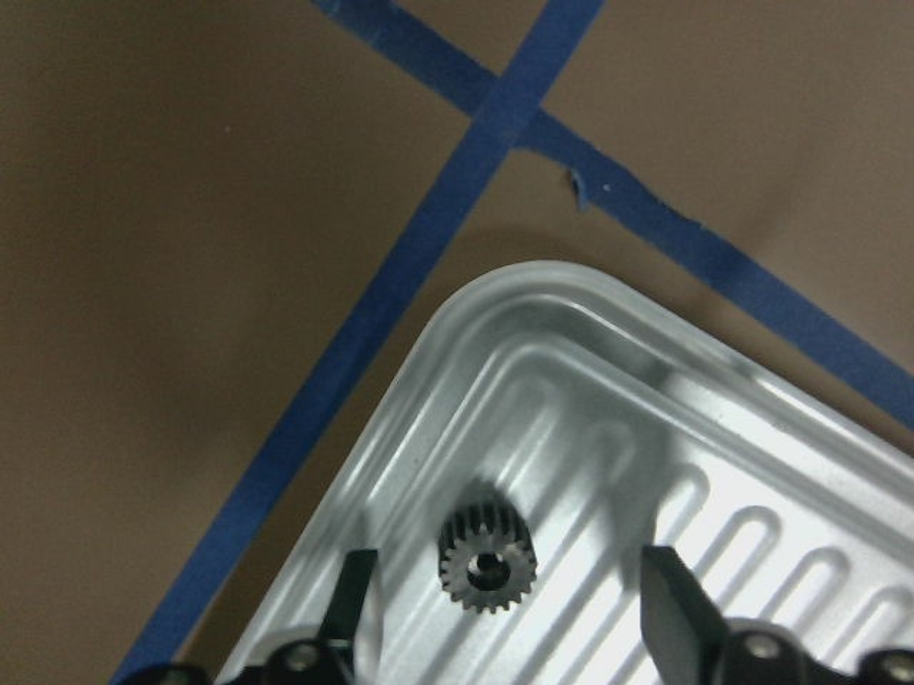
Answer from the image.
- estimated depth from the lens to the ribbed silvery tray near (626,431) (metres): 0.150
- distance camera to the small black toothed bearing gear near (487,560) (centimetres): 14.6
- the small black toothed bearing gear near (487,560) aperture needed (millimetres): 21
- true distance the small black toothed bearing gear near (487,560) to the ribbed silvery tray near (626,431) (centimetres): 4.2
